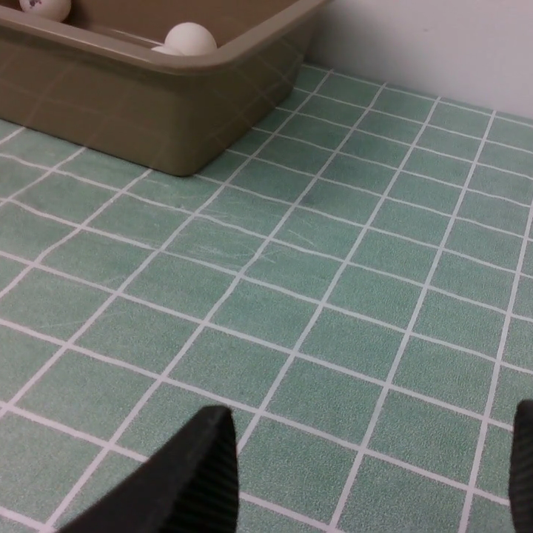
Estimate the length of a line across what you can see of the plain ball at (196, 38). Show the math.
Actual span ≈ 3.6 cm
Endpoints: (166, 38), (213, 38)
Span in the image = 213 − 166 = 47 px
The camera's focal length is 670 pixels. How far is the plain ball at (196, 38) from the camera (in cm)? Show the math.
Distance = focal length × actual span ÷ span in the image = 670 × 3.6 ÷ 47 = 51.3 cm
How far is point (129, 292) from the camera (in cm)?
34.4
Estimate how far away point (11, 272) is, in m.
0.344
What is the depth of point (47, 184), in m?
0.405
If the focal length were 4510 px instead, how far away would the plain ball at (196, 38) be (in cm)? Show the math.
Distance = focal length × actual span ÷ span in the image = 4510 × 3.6 ÷ 47 = 345.4 cm
